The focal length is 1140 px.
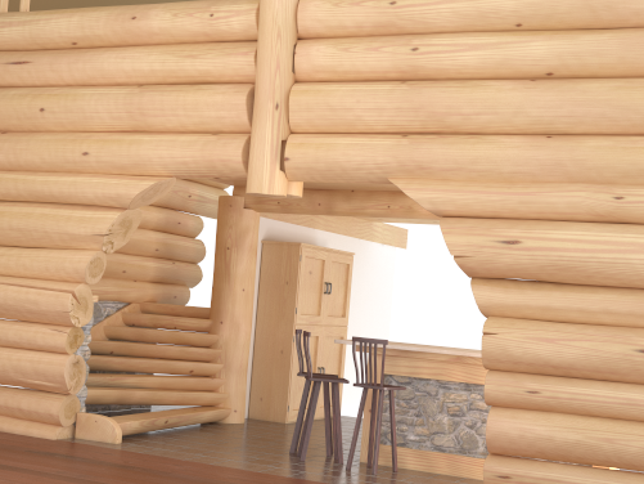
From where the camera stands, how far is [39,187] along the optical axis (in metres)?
11.9

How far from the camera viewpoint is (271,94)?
10.7 m

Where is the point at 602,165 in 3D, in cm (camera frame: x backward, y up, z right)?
(-948, 62, 227)

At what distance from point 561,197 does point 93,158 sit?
4.76 m

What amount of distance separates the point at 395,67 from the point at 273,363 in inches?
232

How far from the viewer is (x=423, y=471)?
11.6 meters

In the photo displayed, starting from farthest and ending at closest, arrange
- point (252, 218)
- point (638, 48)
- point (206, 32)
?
point (252, 218) > point (206, 32) > point (638, 48)

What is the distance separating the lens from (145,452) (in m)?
11.2

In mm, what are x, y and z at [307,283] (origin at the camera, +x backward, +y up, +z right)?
(-15480, -568, -194)

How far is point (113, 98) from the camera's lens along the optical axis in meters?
11.5

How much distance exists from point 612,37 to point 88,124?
5254mm

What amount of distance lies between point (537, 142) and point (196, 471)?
4.17m

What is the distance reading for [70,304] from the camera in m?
11.5

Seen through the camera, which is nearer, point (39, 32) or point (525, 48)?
point (525, 48)

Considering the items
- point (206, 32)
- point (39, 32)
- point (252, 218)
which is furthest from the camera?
point (252, 218)

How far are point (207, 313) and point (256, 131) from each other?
4595mm

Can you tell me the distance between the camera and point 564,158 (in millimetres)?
9599

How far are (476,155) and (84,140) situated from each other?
4.16 meters

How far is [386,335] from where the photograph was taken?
19.8 metres

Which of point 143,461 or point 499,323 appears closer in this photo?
point 499,323

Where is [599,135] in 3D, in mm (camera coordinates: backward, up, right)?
(-9648, 870, 2286)

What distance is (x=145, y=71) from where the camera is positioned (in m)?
11.5

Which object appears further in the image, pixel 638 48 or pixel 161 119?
pixel 161 119
